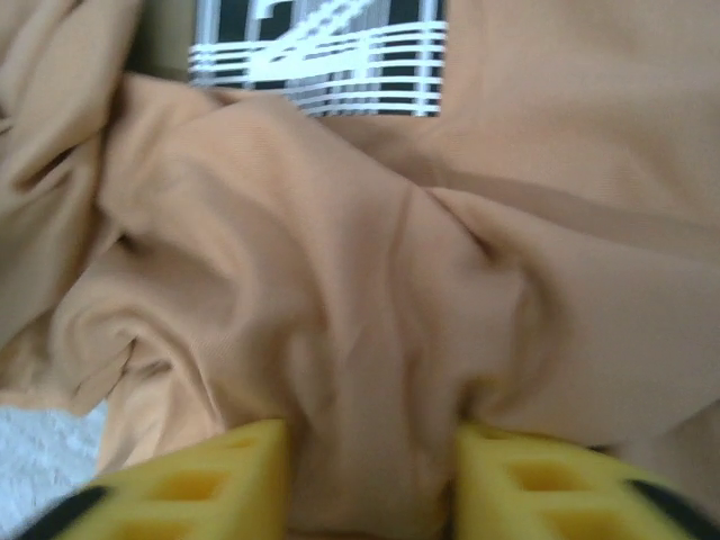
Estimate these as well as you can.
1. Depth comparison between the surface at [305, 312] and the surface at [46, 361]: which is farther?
surface at [46, 361]
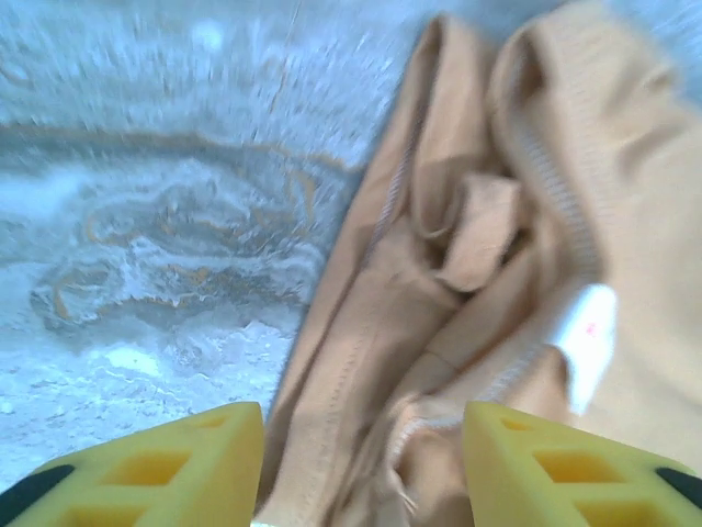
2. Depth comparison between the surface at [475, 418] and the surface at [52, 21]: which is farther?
surface at [52, 21]
